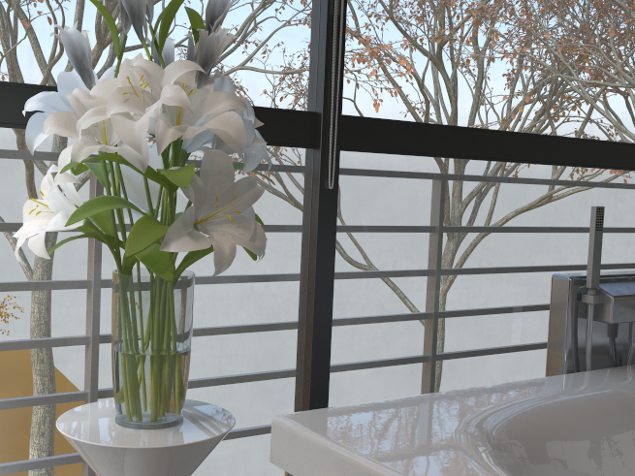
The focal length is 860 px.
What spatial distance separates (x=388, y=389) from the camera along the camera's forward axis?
3.52 metres

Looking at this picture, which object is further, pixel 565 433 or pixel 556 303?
pixel 556 303

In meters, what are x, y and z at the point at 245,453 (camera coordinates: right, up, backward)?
(-0.27, -0.83, -3.31)

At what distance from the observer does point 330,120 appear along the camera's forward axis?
219cm

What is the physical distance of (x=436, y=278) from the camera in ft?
16.7

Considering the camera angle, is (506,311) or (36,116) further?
(506,311)

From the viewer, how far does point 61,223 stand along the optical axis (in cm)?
140

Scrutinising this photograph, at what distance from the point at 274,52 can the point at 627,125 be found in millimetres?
1857

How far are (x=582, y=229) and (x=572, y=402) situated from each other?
4009mm

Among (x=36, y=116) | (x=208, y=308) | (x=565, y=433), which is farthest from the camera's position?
(x=208, y=308)

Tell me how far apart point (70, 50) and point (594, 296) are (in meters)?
1.26

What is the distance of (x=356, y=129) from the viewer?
2.26 meters

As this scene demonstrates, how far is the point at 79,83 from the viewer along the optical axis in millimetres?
1476

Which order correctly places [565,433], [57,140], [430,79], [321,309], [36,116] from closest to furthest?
[36,116] → [565,433] → [321,309] → [430,79] → [57,140]

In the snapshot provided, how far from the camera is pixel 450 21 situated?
16.2 metres

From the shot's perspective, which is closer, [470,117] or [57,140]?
[57,140]

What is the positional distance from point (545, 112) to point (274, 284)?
14.8 m

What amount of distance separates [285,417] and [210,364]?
6.34ft

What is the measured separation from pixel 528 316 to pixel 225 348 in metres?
1.41

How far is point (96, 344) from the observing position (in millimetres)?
4922

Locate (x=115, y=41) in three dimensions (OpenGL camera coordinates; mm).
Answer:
(-345, 337, -1476)

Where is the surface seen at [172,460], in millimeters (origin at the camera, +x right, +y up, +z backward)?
(-238, -365, -1411)

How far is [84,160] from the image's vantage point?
1319 mm
